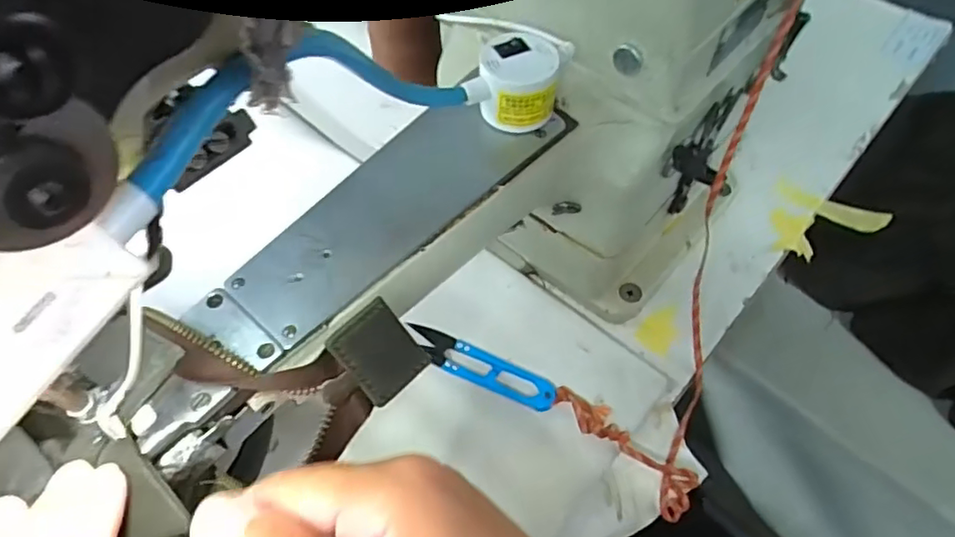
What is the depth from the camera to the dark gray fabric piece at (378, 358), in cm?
22.6
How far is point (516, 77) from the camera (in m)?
0.27
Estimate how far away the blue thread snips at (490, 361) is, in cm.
36.4
